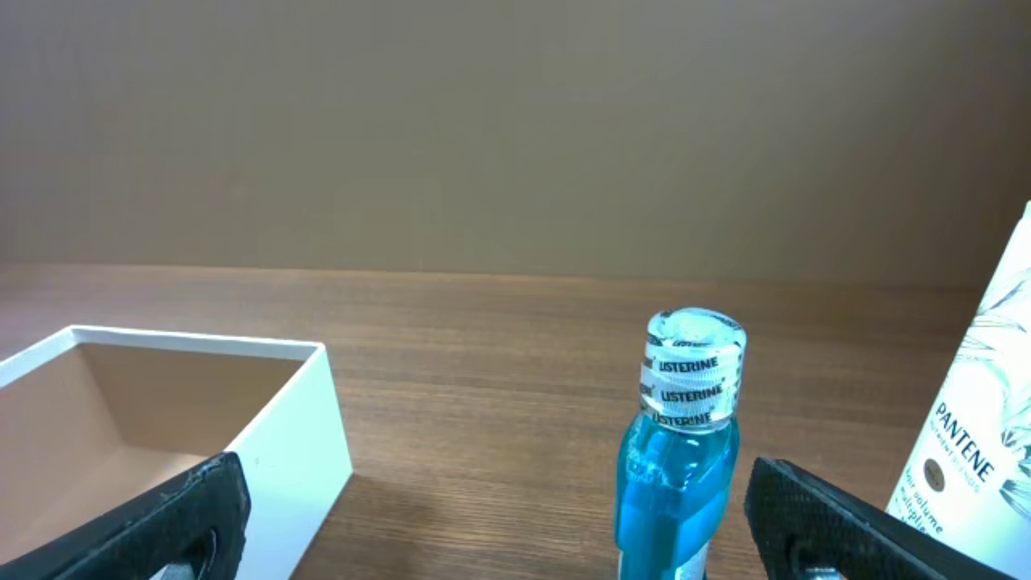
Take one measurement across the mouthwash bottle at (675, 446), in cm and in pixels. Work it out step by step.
Actual size: about 3.7 cm
Opposite edges: (626, 436), (734, 459)
Size in pixels = sqrt((734 - 626)^2 + (459 - 436)^2) = 110 px
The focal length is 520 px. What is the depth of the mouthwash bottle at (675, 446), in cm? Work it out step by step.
Distance from the camera = focal length * actual size / size in pixels = 520 * 3.7 / 110 = 17.5 cm
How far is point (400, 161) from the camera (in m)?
0.59
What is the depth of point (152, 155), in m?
0.64
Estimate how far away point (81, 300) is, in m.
0.62
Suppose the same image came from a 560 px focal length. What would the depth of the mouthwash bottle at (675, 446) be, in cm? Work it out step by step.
Distance from the camera = focal length * actual size / size in pixels = 560 * 3.7 / 110 = 18.8 cm
